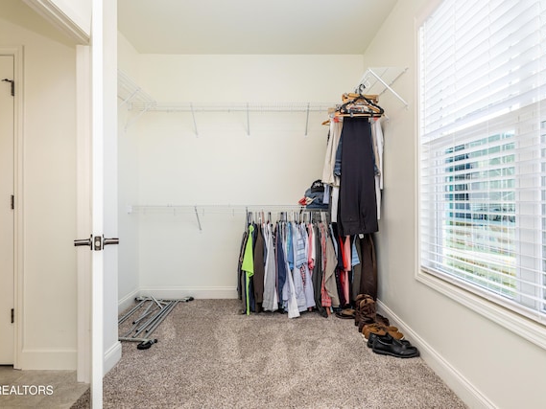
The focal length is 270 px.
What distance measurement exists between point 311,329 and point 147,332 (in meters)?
1.36

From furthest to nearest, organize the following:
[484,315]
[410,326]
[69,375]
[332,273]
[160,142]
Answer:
[160,142]
[332,273]
[410,326]
[69,375]
[484,315]

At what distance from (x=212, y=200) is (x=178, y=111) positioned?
42.8 inches

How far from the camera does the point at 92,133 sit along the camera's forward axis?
1.19 metres

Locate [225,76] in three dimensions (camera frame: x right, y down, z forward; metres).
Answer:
(-0.53, -1.45, 3.02)

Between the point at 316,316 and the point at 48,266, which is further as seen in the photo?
the point at 316,316

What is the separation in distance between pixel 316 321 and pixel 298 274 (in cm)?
44

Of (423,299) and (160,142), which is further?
(160,142)

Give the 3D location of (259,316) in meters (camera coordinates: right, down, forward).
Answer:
(-0.13, 1.06, 2.53)

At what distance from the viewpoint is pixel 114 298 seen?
6.12 feet

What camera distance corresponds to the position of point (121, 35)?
2.65 metres

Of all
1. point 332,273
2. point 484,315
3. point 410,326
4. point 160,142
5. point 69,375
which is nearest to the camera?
point 484,315

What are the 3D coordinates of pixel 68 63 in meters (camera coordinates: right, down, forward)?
(-1.30, -0.90, 1.70)

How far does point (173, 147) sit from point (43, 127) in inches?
54.2

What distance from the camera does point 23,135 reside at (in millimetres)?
1710

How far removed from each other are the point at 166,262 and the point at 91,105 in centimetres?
217

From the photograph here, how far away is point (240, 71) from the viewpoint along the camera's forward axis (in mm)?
3017

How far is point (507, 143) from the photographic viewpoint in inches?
48.6

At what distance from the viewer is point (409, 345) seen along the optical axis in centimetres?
188

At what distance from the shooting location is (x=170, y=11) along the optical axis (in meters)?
2.31

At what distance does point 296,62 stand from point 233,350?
2932mm

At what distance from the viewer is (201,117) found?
3.03m

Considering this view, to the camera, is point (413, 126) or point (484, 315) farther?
point (413, 126)
